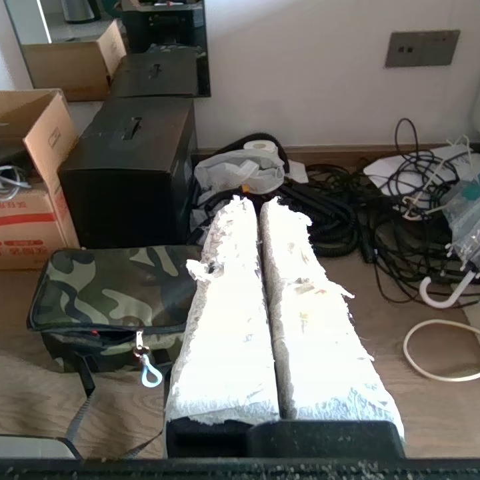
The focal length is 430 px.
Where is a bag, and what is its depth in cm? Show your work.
Position in the image: (115, 292)
Edges: (112, 249), (116, 369)
Apparent span = √((116 - 112)² + (369 - 249)²) = 120 px
Actual span ≈ 22.9 cm
Depth = focal length · actual span / apparent span = 430 · 22.9 / 120 = 82.1 cm
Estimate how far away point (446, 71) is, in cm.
117.8
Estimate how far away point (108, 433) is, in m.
0.769
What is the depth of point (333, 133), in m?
1.319
